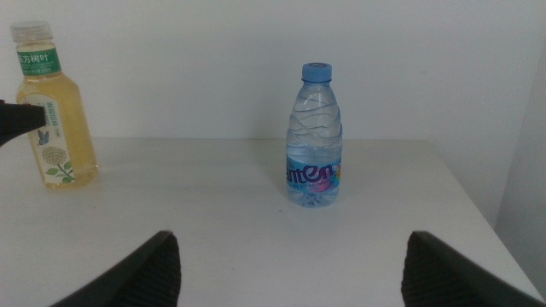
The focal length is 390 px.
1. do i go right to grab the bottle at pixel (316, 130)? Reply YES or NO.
YES
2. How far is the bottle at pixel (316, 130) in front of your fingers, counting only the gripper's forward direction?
12.0 inches.
